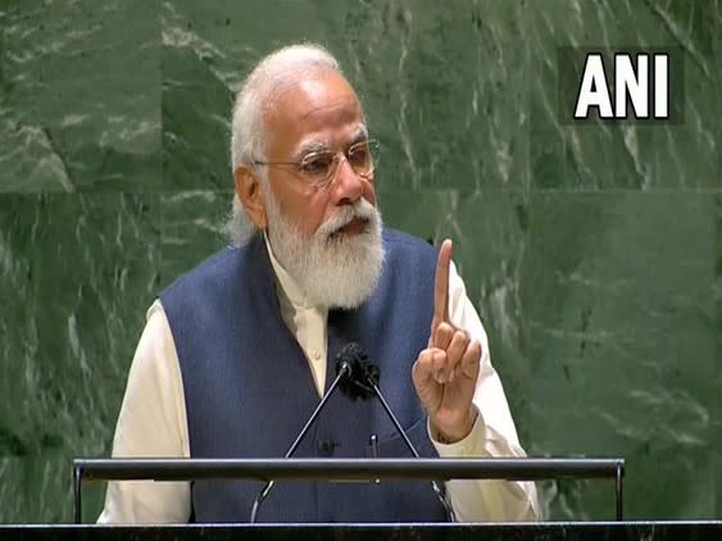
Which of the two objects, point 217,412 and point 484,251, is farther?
point 484,251

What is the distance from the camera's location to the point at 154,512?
306 inches

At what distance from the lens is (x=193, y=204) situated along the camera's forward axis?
1069 cm

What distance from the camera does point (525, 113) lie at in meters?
10.8

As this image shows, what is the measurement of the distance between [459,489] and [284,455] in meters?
0.60

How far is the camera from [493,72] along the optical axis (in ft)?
35.1

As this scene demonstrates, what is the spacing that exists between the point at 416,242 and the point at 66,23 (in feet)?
7.52

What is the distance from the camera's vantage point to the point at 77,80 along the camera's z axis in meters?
10.7

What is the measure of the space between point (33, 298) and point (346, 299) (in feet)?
8.87

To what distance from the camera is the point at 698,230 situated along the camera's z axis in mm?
10830

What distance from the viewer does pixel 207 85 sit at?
10688 millimetres

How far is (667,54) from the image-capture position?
1070cm

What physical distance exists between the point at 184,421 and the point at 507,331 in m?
2.87

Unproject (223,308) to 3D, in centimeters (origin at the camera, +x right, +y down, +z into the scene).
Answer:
(-29, 8, 834)

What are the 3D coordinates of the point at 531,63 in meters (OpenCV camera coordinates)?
(0.46, -0.55, 10.75)

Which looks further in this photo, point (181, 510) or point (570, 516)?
point (570, 516)

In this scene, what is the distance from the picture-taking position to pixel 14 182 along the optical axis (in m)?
10.7

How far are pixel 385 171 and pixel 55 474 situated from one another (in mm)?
1206

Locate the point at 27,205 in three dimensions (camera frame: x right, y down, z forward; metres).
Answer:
(-0.89, -0.17, 10.75)

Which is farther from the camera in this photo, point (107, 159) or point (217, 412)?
point (107, 159)

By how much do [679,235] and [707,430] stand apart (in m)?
0.53
